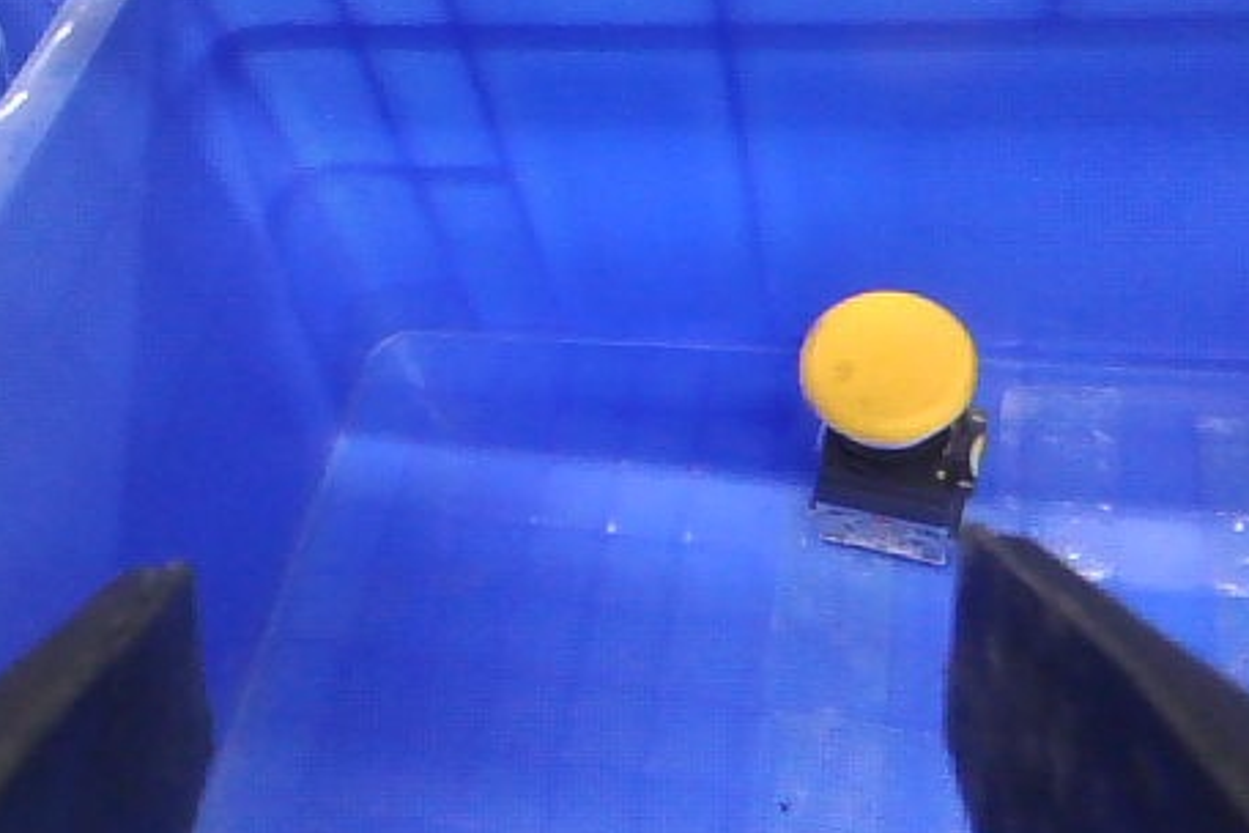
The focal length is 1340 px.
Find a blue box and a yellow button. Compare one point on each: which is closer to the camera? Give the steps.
Blue box: pixel (382, 264), depth ≈ 39.4 cm
Yellow button: pixel (888, 360), depth ≈ 29.1 cm
Compare the depths: 29.1 < 39.4
Closer to the camera: yellow button
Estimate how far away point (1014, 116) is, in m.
0.29
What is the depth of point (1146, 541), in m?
0.33
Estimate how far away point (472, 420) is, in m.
0.40
